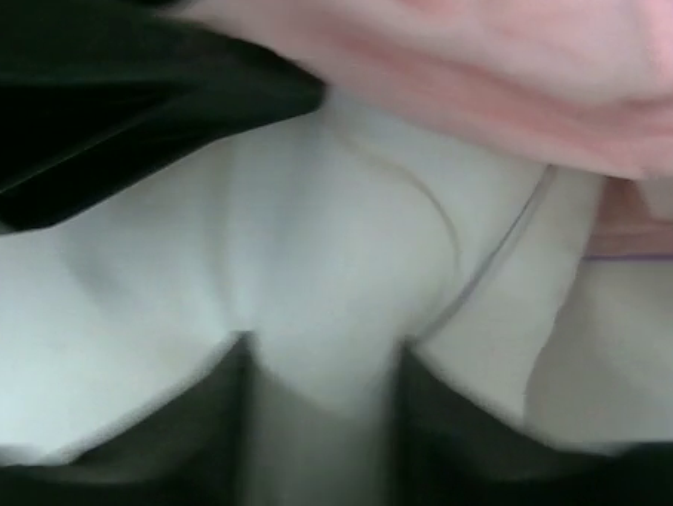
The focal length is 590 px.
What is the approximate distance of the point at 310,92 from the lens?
0.130 m

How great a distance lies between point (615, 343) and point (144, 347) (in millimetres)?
166

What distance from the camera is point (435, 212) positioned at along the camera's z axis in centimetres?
13.8

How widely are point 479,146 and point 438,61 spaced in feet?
0.083

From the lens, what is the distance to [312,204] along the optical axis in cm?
13.9

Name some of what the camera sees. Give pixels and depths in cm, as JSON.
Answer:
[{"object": "pillow", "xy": [322, 238], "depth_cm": 13.6}, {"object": "pillowcase", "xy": [559, 30], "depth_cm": 11.6}]

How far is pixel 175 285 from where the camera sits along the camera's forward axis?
175mm

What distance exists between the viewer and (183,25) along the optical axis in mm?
103

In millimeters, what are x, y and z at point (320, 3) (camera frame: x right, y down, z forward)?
(-3, -49, 114)

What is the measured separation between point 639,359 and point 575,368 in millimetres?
23

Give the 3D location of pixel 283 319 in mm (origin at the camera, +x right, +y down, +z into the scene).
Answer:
(-12, 15, 135)

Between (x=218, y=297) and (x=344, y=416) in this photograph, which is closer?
(x=344, y=416)

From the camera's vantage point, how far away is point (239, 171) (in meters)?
0.157

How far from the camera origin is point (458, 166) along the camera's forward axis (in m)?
0.139

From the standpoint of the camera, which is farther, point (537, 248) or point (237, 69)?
point (537, 248)

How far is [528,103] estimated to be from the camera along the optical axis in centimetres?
12.0

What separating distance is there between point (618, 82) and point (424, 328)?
66 millimetres

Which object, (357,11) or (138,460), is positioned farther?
(357,11)
